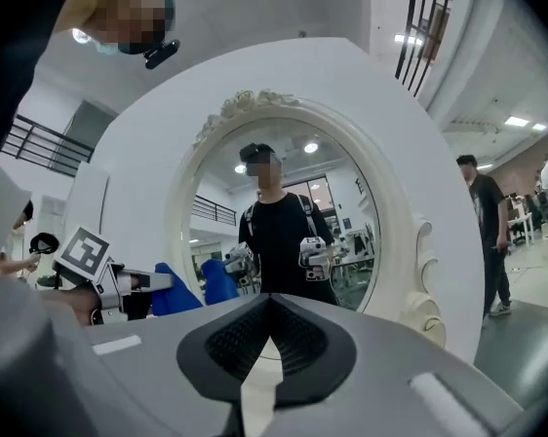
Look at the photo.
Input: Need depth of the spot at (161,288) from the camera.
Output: Depth: 0.197 m.
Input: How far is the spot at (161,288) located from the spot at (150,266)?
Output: I get 0.273 m.
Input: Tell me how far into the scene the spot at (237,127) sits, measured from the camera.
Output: Close to 0.362 m.
